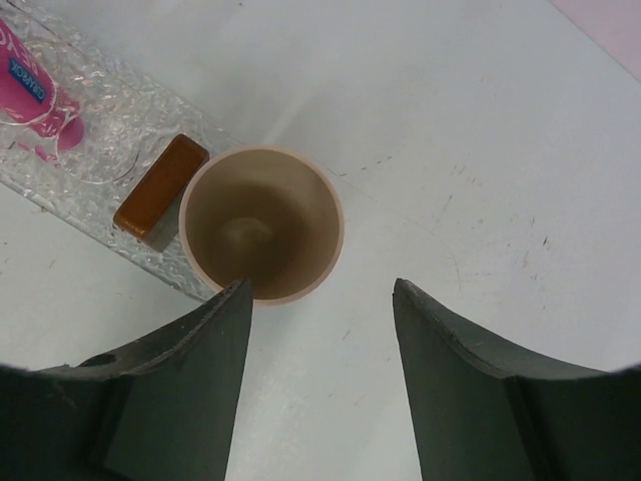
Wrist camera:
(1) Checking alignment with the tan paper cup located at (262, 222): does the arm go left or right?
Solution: left
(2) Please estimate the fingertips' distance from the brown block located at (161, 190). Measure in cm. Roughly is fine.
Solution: 11
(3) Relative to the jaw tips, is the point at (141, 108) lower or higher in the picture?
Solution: higher
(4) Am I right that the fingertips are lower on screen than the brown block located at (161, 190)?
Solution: yes
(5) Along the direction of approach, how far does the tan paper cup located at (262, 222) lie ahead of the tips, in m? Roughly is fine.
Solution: 0.11
